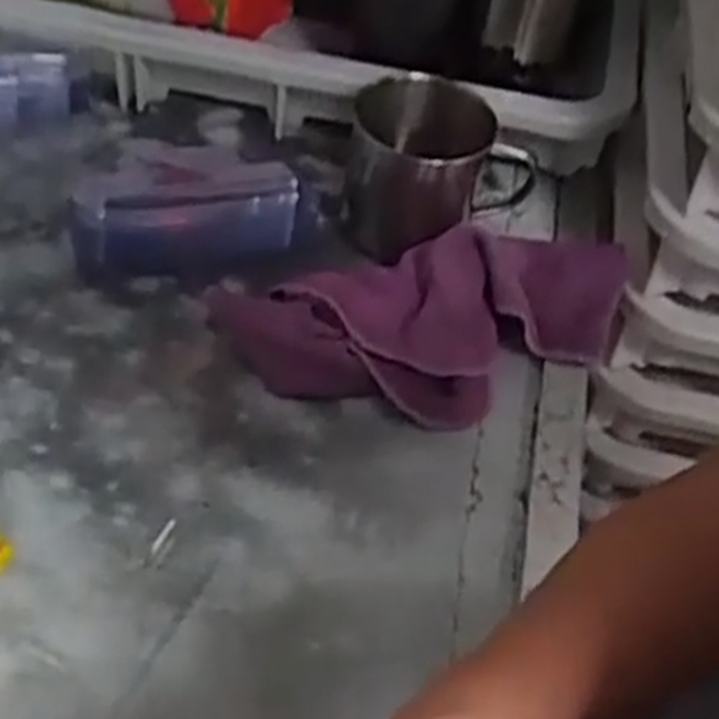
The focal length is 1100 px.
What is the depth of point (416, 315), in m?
0.572
